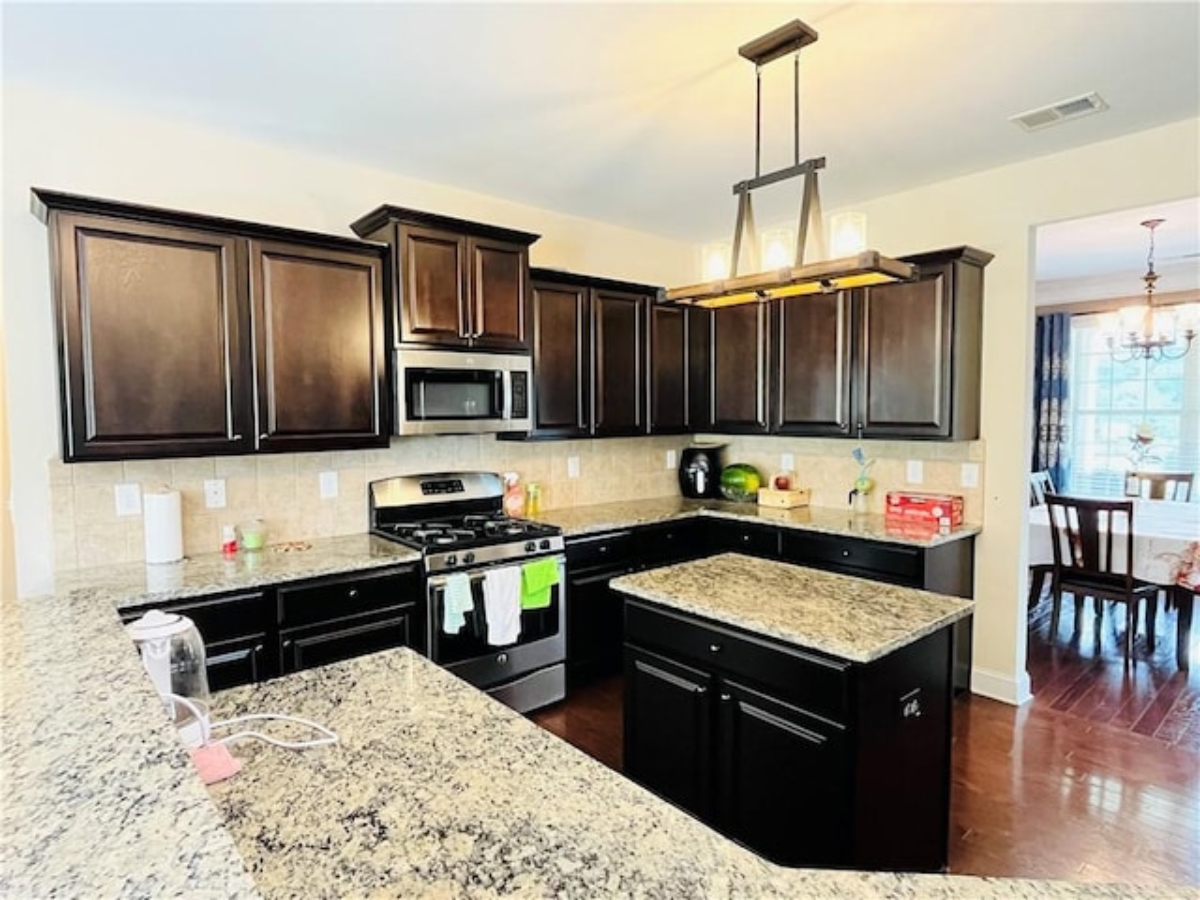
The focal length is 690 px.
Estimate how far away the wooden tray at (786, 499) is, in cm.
441.8
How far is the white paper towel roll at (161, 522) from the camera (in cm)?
280.9
